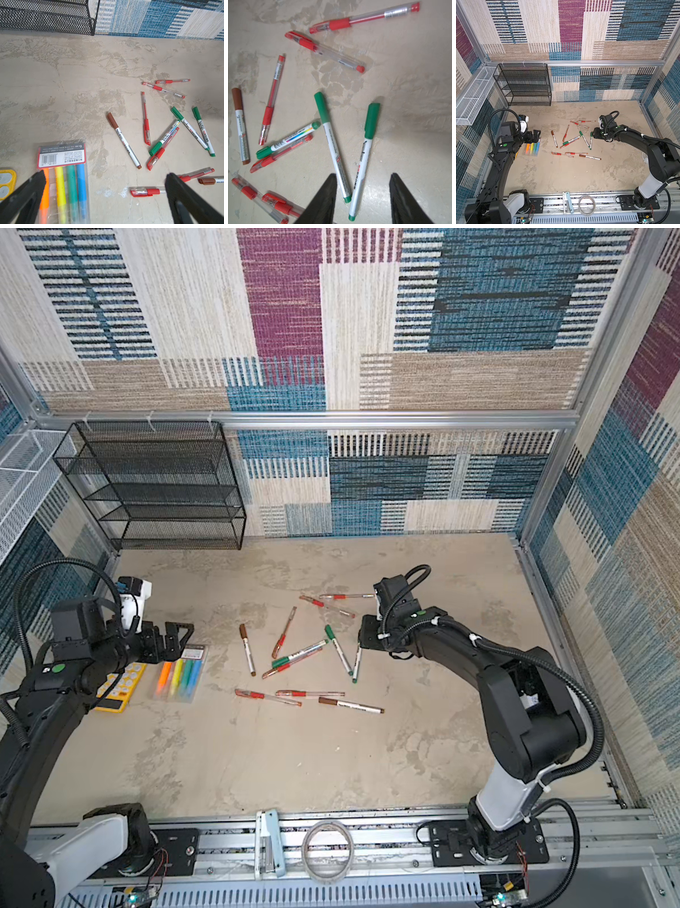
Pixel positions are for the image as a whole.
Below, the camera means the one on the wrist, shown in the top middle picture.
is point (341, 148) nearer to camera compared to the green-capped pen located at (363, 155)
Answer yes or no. No.
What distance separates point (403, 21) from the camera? Approximately 137 mm.
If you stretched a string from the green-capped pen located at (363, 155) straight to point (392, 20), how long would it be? Approximately 158 mm.
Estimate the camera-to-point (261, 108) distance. Approximately 270 mm.
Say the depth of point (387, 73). Approximately 146 mm.
